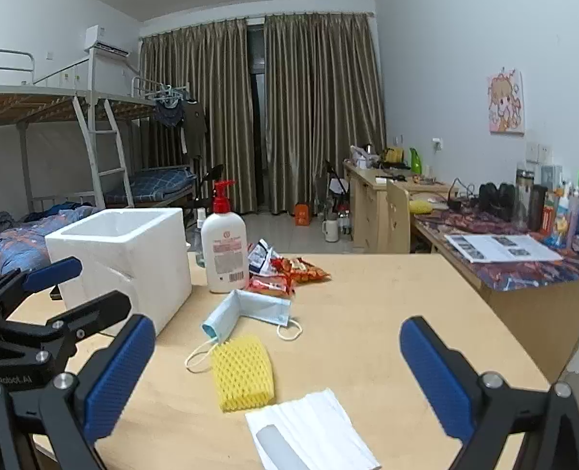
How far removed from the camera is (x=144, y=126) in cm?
364.0

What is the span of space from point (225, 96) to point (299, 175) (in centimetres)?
141.9

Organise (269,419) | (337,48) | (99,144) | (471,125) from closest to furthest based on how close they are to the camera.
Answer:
(269,419) → (471,125) → (99,144) → (337,48)

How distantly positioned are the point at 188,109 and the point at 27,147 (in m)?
1.93

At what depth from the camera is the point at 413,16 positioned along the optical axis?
186.6 centimetres

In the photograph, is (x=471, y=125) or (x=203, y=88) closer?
(x=471, y=125)

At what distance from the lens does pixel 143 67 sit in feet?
11.13

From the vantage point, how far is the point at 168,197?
121.24 inches

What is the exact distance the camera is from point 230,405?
0.27 meters

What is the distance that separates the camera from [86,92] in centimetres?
152.3

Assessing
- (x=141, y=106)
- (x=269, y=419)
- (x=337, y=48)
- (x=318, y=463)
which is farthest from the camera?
(x=337, y=48)

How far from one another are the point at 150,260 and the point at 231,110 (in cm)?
359.3

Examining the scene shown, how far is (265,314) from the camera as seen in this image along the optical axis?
1.418ft

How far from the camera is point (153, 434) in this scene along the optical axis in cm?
22.7

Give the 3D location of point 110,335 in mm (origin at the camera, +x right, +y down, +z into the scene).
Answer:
(-271, 155, 375)

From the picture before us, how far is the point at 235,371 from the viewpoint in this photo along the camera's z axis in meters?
0.30

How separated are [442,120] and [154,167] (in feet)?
11.48

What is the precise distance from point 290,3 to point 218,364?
4.22 metres

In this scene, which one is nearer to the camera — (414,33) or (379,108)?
(414,33)

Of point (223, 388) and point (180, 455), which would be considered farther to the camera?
point (223, 388)

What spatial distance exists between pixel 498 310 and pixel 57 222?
6.511 feet

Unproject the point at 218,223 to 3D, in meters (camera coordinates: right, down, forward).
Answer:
(-0.117, -0.019, 0.480)

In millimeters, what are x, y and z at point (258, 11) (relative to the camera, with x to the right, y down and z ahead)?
(-382, -2978, 3107)
